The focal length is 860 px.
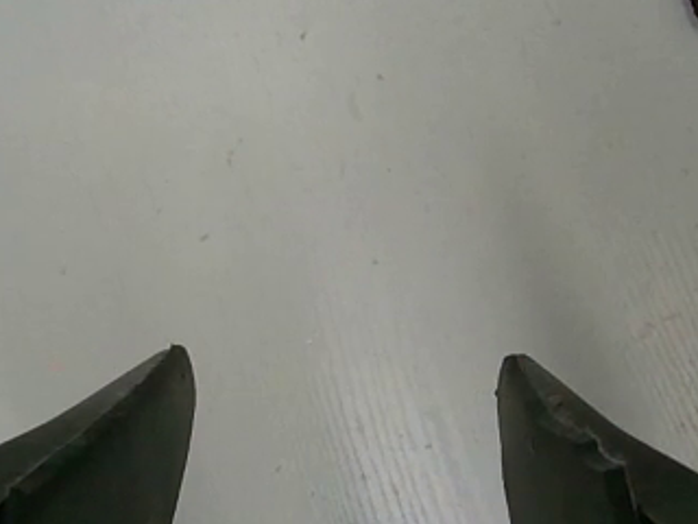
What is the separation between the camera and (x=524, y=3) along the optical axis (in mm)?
318

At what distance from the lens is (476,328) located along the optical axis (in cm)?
30.8

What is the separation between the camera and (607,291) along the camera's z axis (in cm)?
29.6

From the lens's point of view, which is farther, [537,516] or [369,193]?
[369,193]

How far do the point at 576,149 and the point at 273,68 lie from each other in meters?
0.125

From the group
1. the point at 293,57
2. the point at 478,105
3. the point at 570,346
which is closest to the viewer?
the point at 570,346

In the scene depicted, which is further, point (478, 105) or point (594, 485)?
point (478, 105)

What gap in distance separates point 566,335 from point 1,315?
23.6cm

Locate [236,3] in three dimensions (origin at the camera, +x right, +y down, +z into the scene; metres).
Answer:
(-0.046, -0.106, 0.354)

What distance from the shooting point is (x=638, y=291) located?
0.292 meters

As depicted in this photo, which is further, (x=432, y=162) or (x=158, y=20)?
(x=158, y=20)

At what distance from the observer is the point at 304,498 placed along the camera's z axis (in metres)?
0.319

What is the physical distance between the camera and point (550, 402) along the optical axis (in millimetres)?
116

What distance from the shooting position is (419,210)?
0.320 meters

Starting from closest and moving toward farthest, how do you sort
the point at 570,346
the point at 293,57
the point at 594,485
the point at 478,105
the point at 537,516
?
the point at 594,485
the point at 537,516
the point at 570,346
the point at 478,105
the point at 293,57

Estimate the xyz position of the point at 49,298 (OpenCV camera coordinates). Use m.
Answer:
(-0.126, 0.015, 0.363)

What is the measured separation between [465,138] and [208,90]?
0.109m

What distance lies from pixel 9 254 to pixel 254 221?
0.374 feet

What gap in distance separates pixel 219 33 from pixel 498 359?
0.174 m

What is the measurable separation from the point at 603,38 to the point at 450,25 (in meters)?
0.057

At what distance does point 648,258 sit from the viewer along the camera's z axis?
0.293 metres

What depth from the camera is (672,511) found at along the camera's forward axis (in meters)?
0.078

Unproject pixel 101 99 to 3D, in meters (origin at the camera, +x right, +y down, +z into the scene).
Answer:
(-0.105, -0.069, 0.368)
